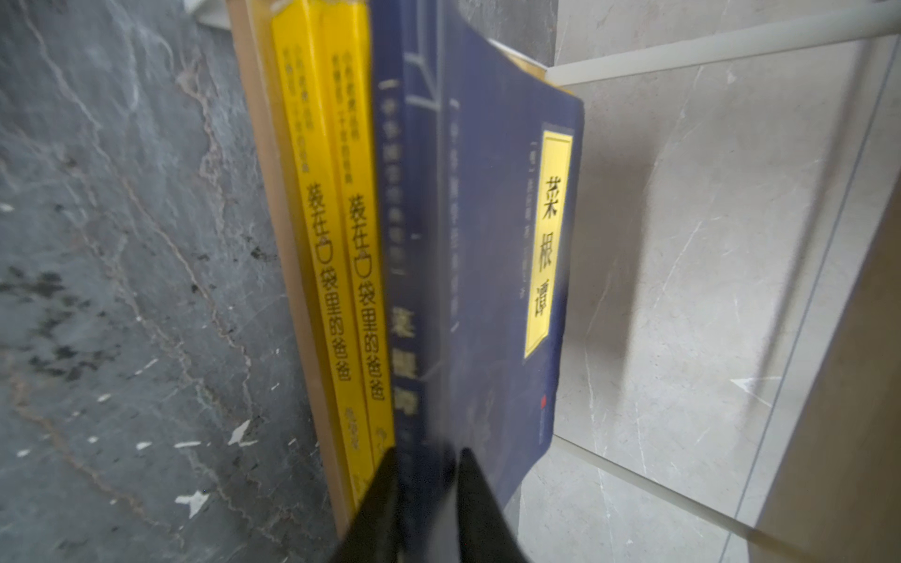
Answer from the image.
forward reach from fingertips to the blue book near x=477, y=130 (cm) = 2.7
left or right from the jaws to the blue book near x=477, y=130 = right
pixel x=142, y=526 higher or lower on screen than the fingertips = lower
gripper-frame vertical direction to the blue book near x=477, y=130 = up
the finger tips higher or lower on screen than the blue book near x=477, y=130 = lower
